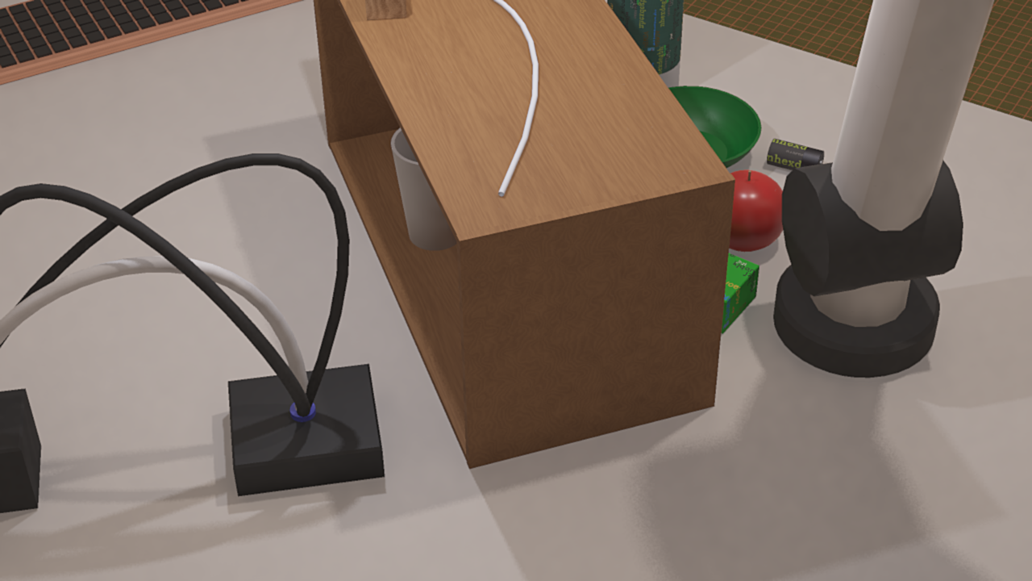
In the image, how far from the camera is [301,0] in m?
1.898

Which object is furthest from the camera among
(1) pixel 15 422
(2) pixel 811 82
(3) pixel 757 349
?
(2) pixel 811 82

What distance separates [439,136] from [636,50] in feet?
0.642

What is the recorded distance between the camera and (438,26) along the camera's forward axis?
4.670 ft

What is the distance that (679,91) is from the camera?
170.2cm

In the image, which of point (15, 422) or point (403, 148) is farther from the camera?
point (403, 148)

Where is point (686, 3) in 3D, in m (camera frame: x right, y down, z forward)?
(0.331, -0.556, 3.322)

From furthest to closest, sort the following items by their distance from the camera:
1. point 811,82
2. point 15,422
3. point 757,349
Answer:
point 811,82
point 757,349
point 15,422

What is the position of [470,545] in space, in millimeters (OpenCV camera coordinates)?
(-35, 194, 1304)

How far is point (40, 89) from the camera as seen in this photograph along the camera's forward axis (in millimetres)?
1774

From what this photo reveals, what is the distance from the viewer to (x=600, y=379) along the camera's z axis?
1348 millimetres

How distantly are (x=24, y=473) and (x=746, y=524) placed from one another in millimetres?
554

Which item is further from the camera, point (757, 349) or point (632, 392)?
point (757, 349)

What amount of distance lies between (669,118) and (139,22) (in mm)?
752

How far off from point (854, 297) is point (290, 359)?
0.465m

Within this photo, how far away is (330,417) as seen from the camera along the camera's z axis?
1.360 meters

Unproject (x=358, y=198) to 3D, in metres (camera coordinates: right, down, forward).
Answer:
(-0.149, -0.087, 1.619)

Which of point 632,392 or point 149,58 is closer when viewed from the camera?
point 632,392

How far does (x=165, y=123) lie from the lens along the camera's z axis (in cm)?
172.7

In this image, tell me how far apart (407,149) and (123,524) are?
42.7 centimetres

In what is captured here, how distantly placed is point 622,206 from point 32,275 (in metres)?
0.603

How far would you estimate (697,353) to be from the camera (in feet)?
4.484

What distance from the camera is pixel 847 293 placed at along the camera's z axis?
1416mm
